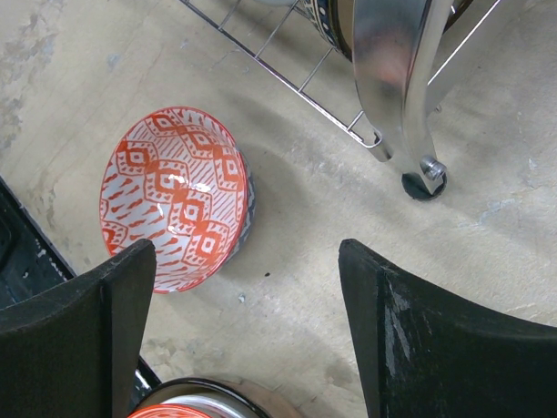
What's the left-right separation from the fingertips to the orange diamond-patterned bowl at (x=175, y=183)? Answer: Left 5.6 centimetres
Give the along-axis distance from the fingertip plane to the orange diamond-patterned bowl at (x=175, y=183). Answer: 11.7 centimetres
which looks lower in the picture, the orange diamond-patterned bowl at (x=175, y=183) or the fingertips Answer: The fingertips
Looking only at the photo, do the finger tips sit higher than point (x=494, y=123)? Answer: No
